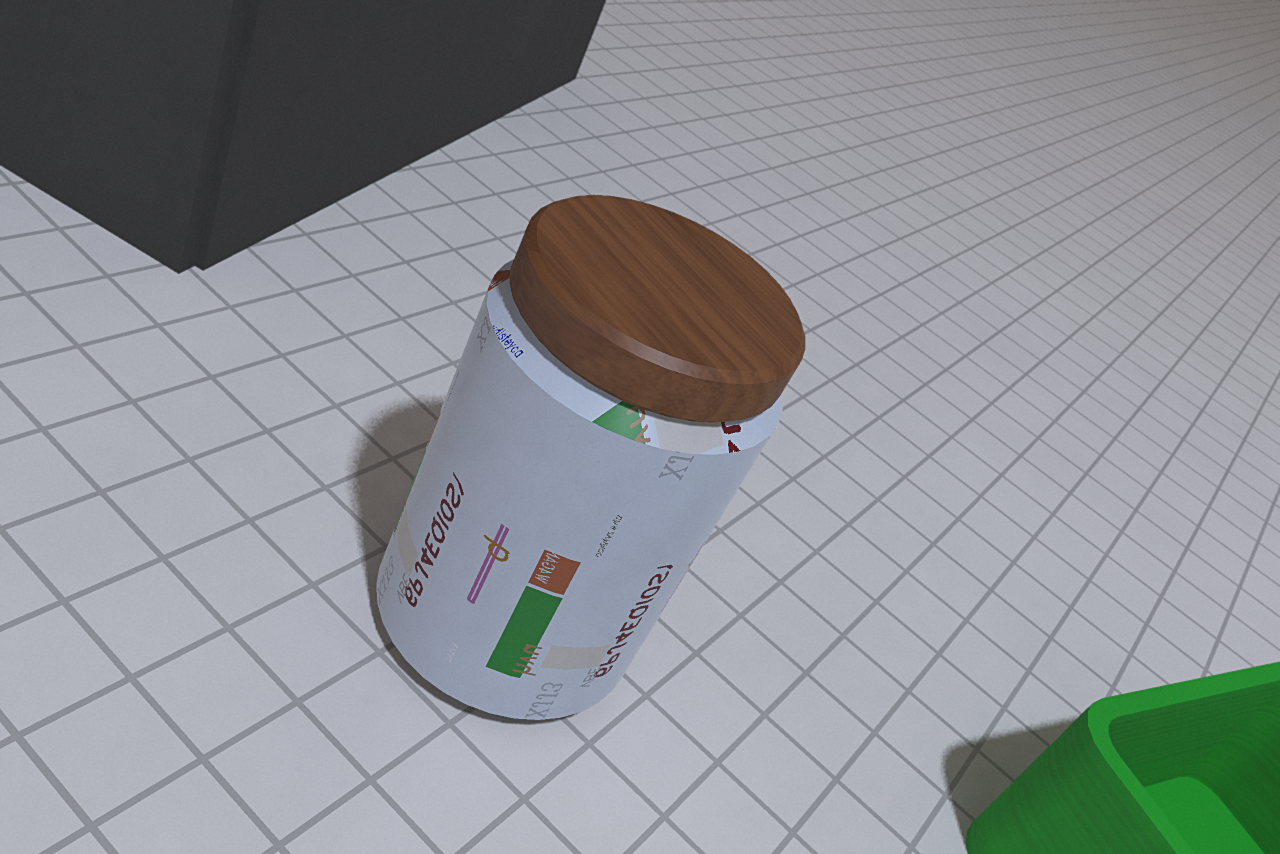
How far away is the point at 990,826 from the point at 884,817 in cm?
3.0

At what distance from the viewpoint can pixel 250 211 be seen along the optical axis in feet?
1.354

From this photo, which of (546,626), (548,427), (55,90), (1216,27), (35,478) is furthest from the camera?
(1216,27)

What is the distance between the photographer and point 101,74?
0.371 meters

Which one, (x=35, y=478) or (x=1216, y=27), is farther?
(x=1216, y=27)

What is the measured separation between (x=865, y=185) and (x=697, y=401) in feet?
1.742

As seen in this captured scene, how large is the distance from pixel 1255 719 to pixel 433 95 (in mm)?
400

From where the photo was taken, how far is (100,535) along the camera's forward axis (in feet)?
0.998

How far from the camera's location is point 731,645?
0.368 metres

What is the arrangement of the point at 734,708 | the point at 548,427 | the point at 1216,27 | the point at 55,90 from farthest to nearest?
the point at 1216,27 → the point at 55,90 → the point at 734,708 → the point at 548,427

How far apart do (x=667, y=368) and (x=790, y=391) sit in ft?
0.888

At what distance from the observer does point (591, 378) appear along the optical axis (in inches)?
9.66

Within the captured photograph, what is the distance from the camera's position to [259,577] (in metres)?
0.314

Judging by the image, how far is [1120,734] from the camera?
1.089ft

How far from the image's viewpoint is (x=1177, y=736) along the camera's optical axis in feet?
1.186

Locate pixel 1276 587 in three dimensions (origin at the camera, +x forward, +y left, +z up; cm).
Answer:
(54.6, -30.1, -7.6)

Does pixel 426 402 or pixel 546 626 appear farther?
pixel 426 402

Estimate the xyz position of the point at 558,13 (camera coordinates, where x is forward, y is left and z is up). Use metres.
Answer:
(0.591, 0.042, 0.212)

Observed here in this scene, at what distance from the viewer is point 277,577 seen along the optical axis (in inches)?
12.48

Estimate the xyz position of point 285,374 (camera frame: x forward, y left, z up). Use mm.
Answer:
(381, 117, 17)

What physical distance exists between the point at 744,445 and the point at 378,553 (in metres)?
0.130

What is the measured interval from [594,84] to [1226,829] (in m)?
0.502
